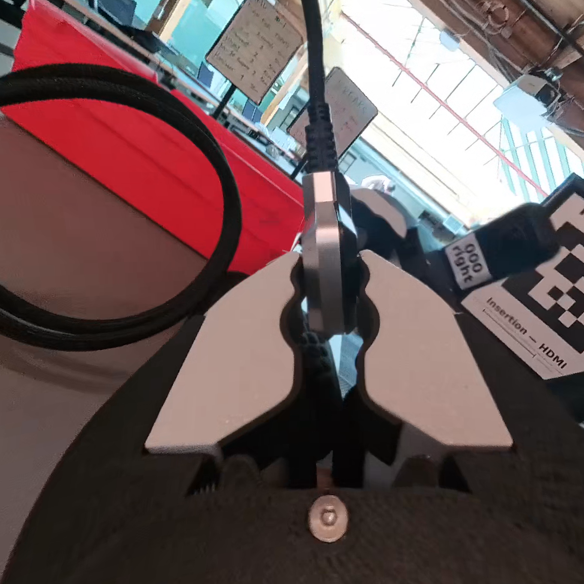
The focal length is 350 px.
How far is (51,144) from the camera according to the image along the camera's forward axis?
1.113 feet

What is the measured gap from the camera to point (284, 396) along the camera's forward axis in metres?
0.073

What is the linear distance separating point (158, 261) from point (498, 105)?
4310 millimetres

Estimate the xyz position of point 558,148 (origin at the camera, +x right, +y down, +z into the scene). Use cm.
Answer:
(374.3, -201.5, 433.4)

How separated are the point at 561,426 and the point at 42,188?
13.24 inches

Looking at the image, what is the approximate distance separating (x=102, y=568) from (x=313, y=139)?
13.6 cm

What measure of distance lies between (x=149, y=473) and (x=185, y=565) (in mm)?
19

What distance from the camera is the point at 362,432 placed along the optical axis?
7.5 cm

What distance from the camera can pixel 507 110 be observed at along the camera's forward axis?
10.860 ft

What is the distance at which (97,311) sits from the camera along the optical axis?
0.210 m

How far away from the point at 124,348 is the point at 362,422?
16.1cm

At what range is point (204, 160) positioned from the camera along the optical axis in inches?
12.52

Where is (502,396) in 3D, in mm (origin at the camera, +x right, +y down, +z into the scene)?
(44, 21, 67)

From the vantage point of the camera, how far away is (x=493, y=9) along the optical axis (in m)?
3.273

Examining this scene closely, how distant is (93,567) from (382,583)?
37 millimetres

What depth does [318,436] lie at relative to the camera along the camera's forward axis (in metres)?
0.219

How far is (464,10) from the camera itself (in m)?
3.289

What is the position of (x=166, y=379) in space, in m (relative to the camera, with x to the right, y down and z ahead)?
(-0.027, 0.019, 0.080)
